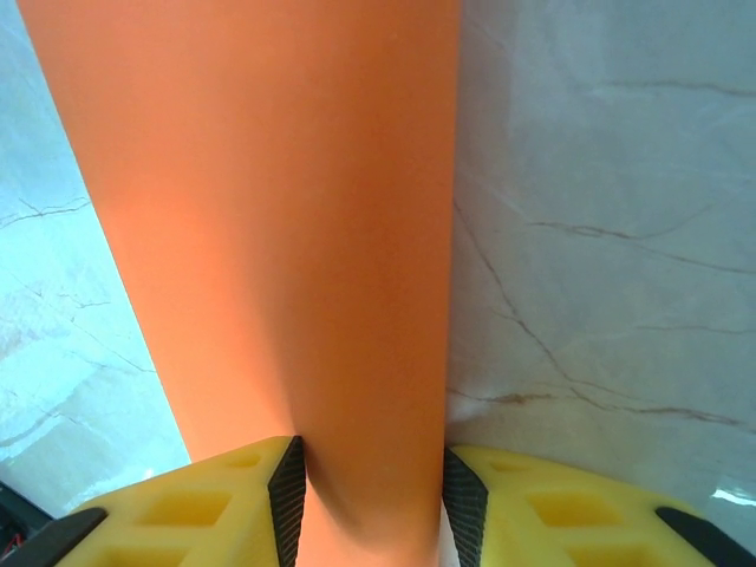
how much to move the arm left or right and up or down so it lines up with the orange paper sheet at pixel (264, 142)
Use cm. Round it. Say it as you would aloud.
Two centimetres to the left, six centimetres up.
